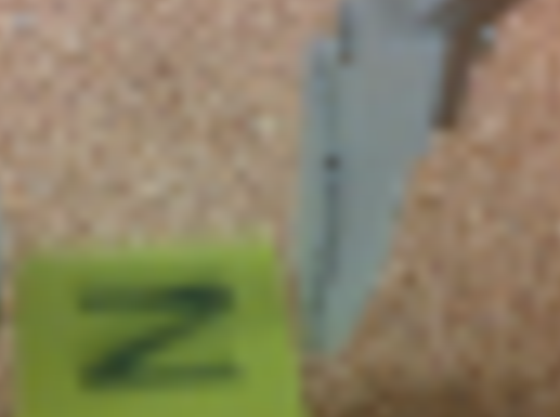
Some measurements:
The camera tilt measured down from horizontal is 42 deg.
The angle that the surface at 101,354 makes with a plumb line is 85 deg.
